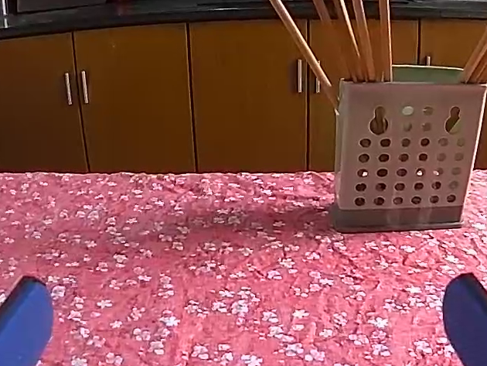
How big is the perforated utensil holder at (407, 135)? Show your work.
Physical span ≈ 15.9 cm
Opposite edges: (405, 229), (415, 66)
Apparent span = √((415 - 405)² + (229 - 66)²) = 163 px
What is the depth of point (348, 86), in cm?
38.7
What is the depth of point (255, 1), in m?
1.554
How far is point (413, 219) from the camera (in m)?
0.438
